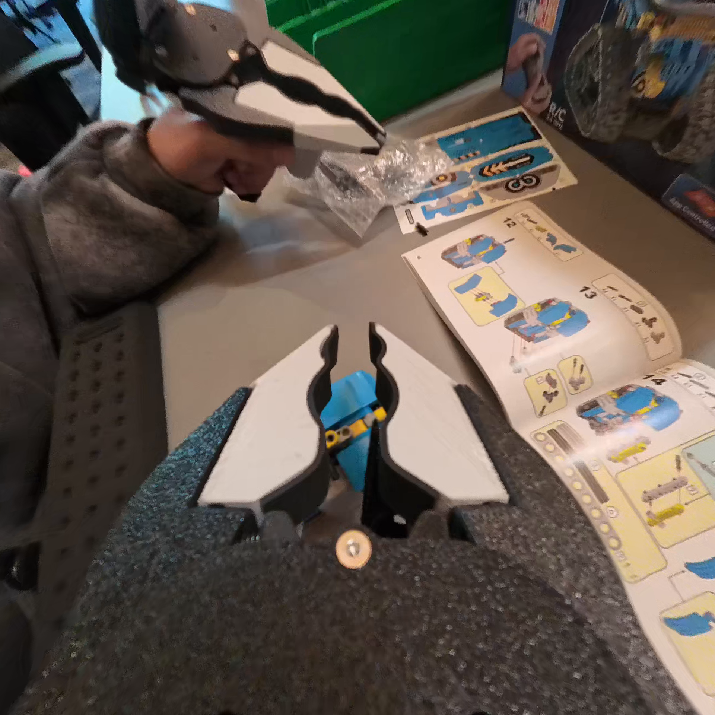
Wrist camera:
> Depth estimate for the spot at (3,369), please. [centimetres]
24.5 cm
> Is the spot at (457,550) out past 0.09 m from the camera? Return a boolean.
false
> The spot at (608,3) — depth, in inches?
8.7 in
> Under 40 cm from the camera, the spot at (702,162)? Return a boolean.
true
